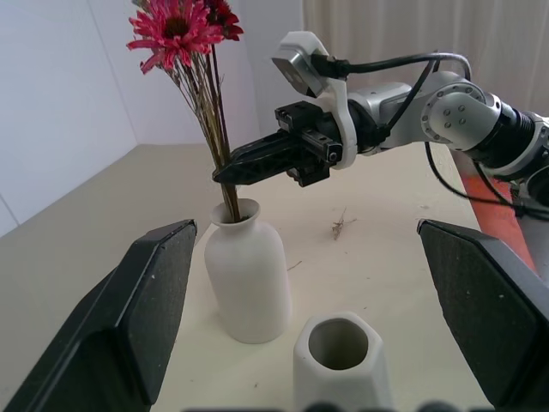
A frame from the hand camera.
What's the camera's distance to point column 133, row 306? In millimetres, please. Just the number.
61

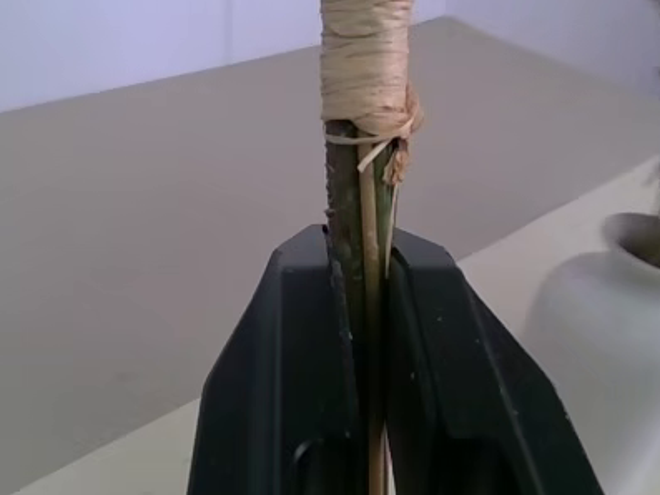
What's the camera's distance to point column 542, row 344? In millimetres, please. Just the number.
304

